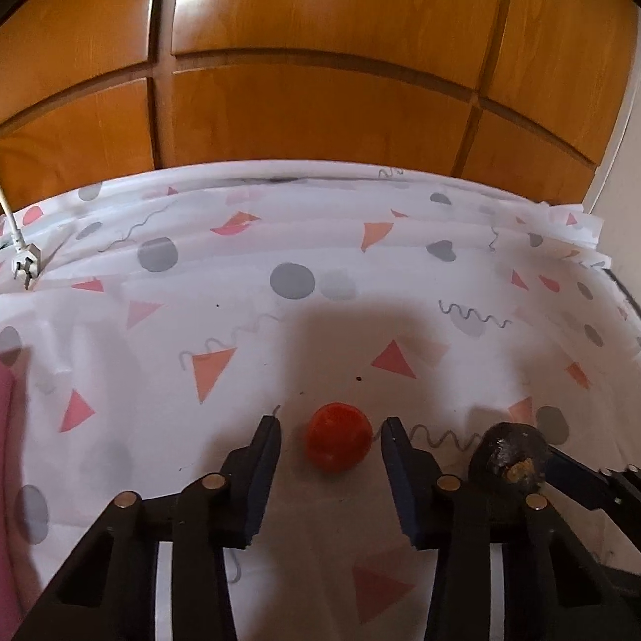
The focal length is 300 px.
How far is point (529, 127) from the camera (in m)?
0.29
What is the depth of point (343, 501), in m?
0.12
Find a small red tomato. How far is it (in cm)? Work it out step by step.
Location: (338, 439)
Edge pixels: (307, 429), (369, 448)
Apparent span = sqrt((369 - 307)^2 + (448 - 429)^2) = 65 px
Real span: about 2.7 cm
Distance = focal length * real span / apparent span = 300 * 2.7 / 65 = 12.5 cm
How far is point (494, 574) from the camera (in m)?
0.10
